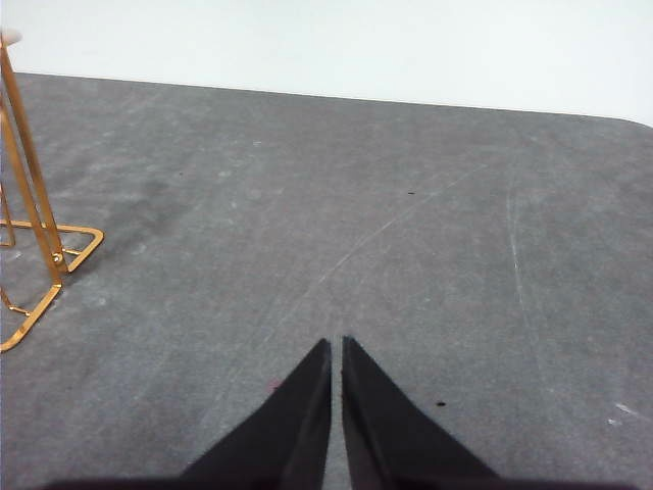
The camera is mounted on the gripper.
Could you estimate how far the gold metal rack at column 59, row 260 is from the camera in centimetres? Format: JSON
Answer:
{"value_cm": 30.4}
